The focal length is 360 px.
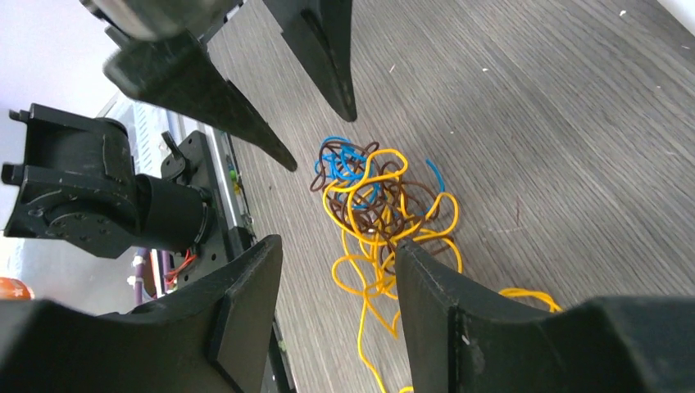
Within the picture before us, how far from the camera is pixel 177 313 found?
68 mm

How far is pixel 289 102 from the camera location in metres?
0.323

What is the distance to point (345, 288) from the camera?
9.63 inches

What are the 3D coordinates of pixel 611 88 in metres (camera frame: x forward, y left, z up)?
(0.186, -0.143, 0.060)

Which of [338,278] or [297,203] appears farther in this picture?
[297,203]

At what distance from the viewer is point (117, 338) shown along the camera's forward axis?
0.149ft

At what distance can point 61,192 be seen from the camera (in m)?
0.218

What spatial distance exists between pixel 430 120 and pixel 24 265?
691mm

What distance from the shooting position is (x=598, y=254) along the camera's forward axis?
0.173 meters

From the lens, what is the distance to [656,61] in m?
0.178

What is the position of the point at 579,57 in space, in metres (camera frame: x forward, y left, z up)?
(0.199, -0.134, 0.081)

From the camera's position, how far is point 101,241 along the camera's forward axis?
0.253m

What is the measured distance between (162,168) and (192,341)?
384mm

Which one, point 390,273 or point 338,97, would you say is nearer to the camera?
point 338,97

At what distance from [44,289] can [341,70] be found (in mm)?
589

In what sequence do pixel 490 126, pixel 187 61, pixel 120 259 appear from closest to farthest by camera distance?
pixel 187 61 → pixel 490 126 → pixel 120 259

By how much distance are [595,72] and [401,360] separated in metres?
0.198
